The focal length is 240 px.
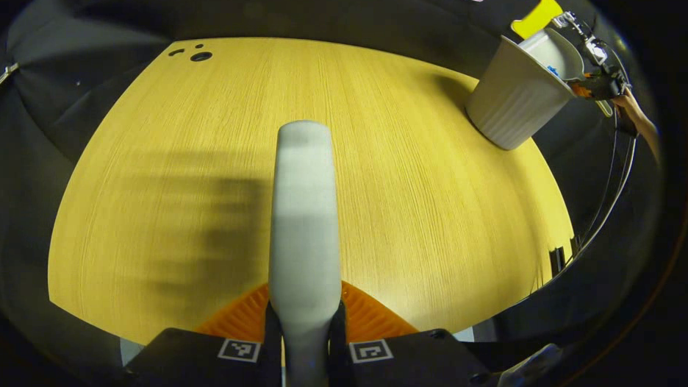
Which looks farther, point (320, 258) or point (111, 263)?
point (111, 263)

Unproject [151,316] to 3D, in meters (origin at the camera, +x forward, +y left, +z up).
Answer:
(0.169, 0.212, -0.174)

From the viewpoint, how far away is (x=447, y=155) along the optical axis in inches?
16.03

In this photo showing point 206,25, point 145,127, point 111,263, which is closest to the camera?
point 111,263

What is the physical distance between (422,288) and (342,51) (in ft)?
2.077

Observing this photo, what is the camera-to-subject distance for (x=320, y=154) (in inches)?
5.23

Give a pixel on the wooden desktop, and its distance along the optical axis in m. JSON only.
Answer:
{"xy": [421, 201], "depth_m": 0.340}

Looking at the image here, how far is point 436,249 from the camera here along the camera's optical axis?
30.7 cm

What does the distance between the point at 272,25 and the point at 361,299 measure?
0.689 meters

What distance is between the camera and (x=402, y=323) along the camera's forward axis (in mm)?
91

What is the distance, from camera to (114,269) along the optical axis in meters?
0.175

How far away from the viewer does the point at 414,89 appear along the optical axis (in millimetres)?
503

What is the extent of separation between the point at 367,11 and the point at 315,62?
0.226m

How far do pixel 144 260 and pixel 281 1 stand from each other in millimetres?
664

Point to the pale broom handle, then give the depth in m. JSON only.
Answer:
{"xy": [304, 216], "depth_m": 0.114}

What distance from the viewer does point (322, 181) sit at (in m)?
0.125

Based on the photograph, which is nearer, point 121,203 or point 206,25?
point 121,203

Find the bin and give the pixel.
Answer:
[513,102]

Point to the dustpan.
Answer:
[559, 50]

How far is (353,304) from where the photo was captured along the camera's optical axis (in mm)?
109

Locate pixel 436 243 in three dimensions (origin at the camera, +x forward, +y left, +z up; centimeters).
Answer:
(31.1, -13.3, -8.1)
